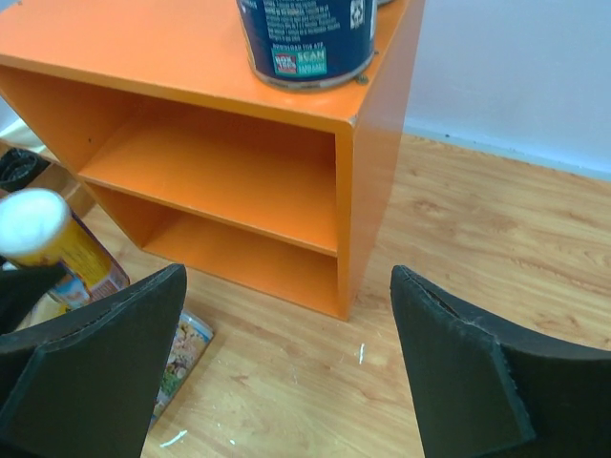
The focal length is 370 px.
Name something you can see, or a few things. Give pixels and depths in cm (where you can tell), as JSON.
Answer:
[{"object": "held small can", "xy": [43, 234], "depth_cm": 30.2}, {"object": "slim can", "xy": [181, 348], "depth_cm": 44.4}, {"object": "counter", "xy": [377, 162]}]

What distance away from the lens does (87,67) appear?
270 millimetres

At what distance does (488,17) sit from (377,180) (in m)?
0.331

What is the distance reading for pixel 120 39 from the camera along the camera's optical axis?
288 mm

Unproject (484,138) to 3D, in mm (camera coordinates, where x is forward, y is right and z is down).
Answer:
(664, 327, -158)

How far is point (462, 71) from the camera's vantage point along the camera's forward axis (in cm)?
58.7

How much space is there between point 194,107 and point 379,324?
376 mm

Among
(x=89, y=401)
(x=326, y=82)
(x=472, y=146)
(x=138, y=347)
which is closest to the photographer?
(x=89, y=401)

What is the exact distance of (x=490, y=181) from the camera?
1.997ft

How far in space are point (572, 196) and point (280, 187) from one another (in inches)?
19.10

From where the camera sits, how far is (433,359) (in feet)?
0.329

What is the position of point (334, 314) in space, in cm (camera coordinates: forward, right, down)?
(49.7, 4.3, 11.7)

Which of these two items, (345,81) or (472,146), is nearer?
(345,81)

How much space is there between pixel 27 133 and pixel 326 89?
0.776 meters

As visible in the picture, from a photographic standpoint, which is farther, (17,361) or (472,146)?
(472,146)

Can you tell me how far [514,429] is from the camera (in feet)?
0.212

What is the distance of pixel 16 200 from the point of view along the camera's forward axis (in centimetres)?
31.9

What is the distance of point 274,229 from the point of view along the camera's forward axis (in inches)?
14.41
